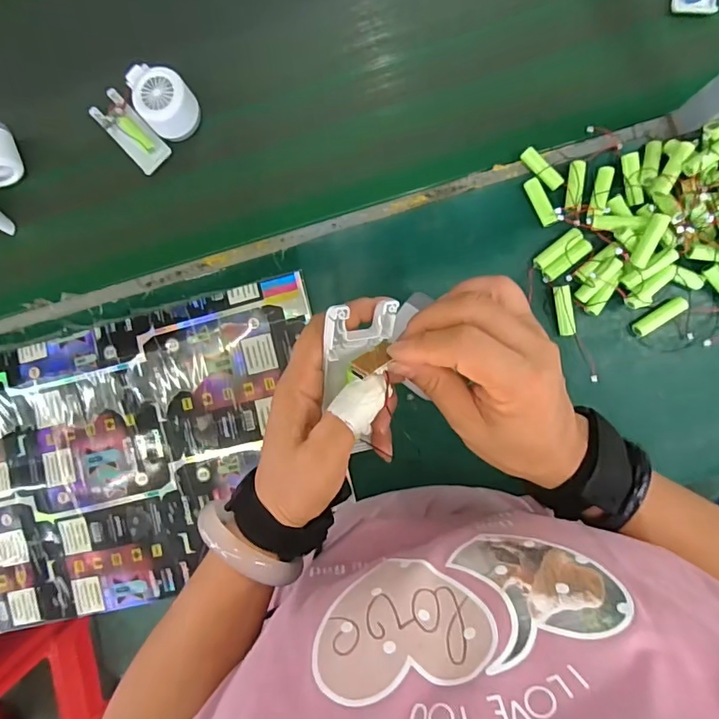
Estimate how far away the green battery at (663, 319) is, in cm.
47.2
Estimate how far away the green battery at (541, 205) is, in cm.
49.1
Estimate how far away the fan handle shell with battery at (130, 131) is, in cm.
56.3
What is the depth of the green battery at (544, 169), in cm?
49.4
